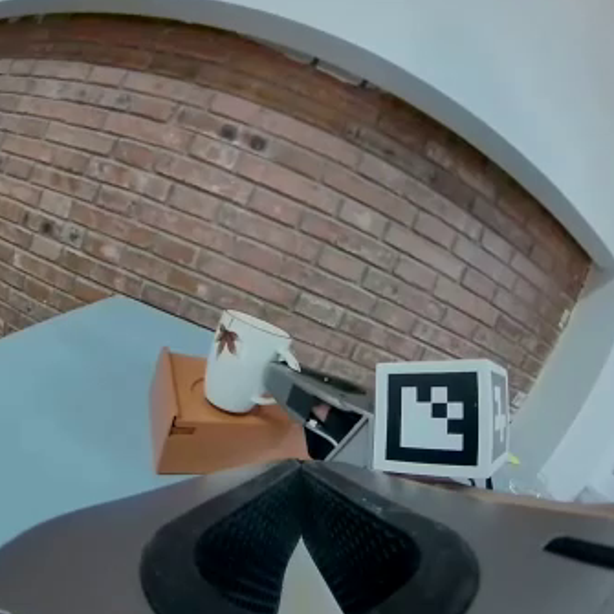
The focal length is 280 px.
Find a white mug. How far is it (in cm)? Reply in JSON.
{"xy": [248, 343], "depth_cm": 24.3}
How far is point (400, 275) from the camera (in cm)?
61.5
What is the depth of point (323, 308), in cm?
63.1
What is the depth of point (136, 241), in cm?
57.6
